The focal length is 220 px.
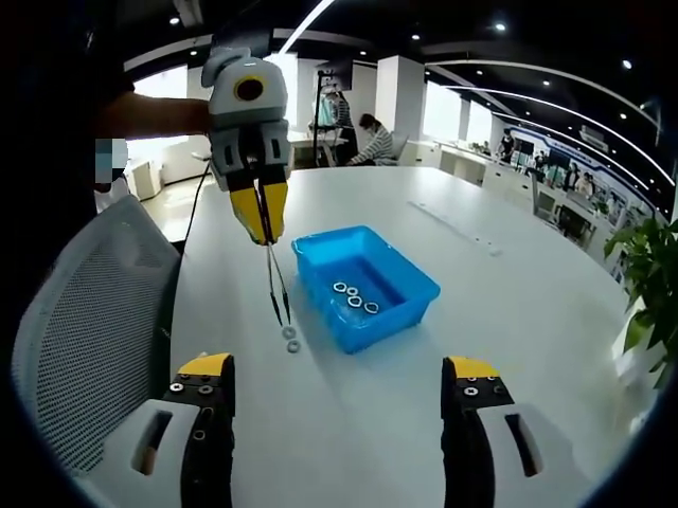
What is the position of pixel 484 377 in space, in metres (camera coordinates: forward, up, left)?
(0.096, -0.068, -0.082)

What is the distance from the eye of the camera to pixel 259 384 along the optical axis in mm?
179

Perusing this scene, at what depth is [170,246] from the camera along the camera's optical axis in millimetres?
323

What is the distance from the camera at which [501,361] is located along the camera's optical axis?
0.20m

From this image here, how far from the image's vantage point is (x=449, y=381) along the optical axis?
0.358 ft

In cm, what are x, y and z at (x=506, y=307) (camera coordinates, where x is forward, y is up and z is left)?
(27.3, -7.6, -25.7)

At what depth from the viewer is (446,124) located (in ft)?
13.92

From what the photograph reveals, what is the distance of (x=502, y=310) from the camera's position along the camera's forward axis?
0.27 m

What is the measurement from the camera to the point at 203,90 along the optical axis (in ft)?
7.91

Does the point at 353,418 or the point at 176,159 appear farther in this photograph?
the point at 176,159

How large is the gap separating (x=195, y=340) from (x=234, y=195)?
6.94 inches

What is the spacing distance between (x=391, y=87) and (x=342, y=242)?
4538 millimetres

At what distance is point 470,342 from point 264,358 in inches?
9.41

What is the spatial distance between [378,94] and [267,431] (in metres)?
5.03

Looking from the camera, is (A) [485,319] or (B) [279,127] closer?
(B) [279,127]

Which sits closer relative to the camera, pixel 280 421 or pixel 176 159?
pixel 280 421

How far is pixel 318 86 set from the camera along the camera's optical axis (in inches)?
62.65

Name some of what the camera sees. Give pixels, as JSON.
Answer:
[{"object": "container", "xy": [408, 300]}]
